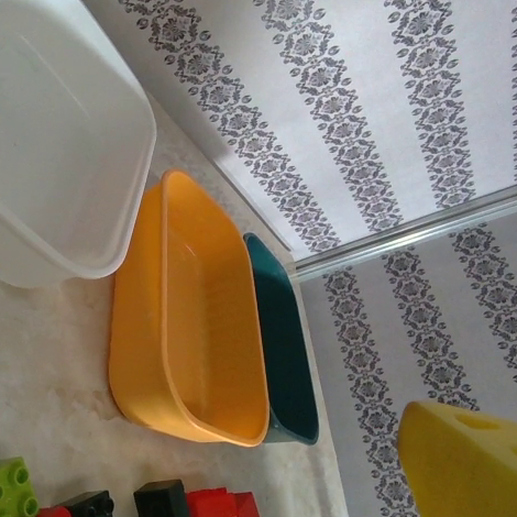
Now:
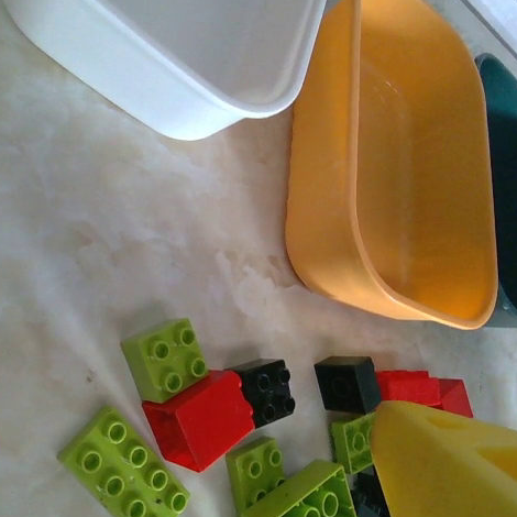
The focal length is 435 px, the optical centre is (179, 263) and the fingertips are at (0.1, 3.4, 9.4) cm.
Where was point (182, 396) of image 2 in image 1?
out of view
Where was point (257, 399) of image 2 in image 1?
out of view
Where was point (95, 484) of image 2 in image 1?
out of view
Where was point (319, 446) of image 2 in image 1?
out of view
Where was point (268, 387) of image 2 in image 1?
out of view
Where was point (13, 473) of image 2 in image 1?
out of view
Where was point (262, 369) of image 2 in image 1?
[89, 501]
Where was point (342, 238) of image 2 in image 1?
[156, 375]
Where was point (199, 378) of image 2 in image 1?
out of view
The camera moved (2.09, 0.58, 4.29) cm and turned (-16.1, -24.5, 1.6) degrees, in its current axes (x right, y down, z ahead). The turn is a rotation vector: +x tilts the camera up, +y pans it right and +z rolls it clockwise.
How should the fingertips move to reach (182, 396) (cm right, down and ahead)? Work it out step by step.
In image 1: out of view, so can't triangulate
Estimated depth ~ 20.4 cm
Right of the camera = (x - centre x) * depth / focal length = (182 - 179) * 20.4 / 435 = 0.1 cm
Down from the camera = (y - centre y) * depth / focal length = (396 - 263) * 20.4 / 435 = 6.2 cm
Offset = (right, down, depth) - fingertips = (0.1, 6.2, 20.4) - (0.1, 3.4, 9.4) = (0.0, 2.8, 11.0) cm
Between the fingers? no
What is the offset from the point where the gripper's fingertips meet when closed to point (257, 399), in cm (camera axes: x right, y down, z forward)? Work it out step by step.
In image 1: out of view, so can't triangulate
Estimated depth ~ 23.3 cm
Right of the camera = (x - centre x) * depth / focal length = (257 - 179) * 23.3 / 435 = 4.2 cm
Down from the camera = (y - centre y) * depth / focal length = (399 - 263) * 23.3 / 435 = 7.3 cm
Offset = (right, down, depth) - fingertips = (4.2, 7.3, 23.3) - (0.1, 3.4, 9.4) = (4.1, 3.9, 13.9) cm
Between the fingers? no
